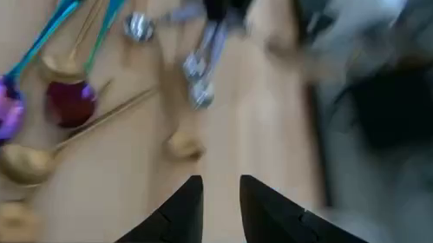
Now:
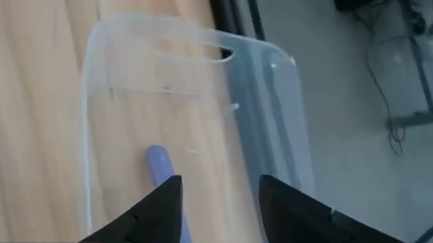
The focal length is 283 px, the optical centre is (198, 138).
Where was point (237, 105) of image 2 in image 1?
out of view
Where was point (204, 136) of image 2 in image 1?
out of view
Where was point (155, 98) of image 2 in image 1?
hidden
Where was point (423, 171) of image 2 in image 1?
out of view
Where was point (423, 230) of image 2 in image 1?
out of view
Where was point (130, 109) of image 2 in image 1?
hidden
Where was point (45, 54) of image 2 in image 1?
hidden
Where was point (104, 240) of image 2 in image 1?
on the gripper
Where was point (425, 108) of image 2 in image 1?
out of view
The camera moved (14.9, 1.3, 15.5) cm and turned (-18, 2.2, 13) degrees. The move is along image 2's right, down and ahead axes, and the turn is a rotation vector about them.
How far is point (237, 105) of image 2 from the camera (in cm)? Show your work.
Same point in image 1: out of view, so can't triangulate
Estimated depth ≈ 26.1 cm
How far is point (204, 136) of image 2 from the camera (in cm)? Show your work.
Same point in image 1: out of view, so can't triangulate
Estimated depth ≈ 24.3 cm
